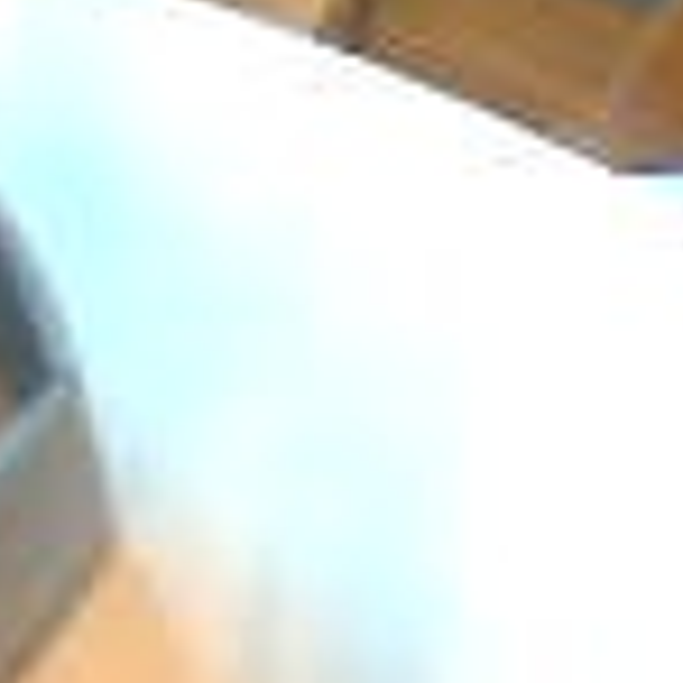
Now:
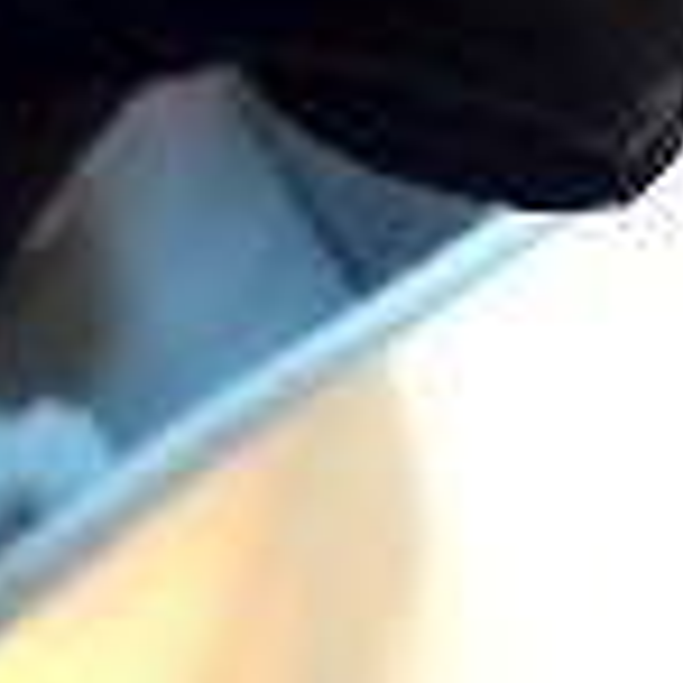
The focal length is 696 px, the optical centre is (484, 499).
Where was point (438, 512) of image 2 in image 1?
[214, 681]
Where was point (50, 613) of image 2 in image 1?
out of view
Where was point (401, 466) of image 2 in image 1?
[171, 651]
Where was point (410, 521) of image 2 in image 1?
out of view
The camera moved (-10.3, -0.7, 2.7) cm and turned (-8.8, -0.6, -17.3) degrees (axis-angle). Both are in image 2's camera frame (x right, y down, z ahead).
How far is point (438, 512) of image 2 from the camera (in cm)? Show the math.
In image 1: (214, 681)
Lens distortion: too large to triangulate
Estimated depth ≈ 25.3 cm
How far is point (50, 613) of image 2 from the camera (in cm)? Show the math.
In image 1: out of view, so can't triangulate
Estimated depth ≈ 19.8 cm
